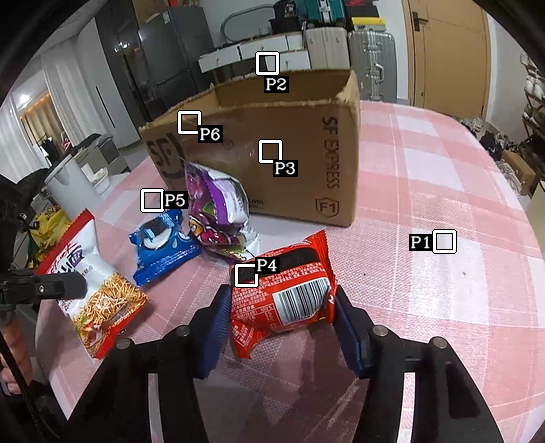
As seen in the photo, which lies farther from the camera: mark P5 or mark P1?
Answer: Mark P5.
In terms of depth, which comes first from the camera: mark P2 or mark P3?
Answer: Mark P3.
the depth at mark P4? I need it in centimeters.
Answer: 12.7 centimeters.
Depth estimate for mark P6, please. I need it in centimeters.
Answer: 15.6 centimeters.
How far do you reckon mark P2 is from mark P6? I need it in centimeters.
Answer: 191.7 centimeters.
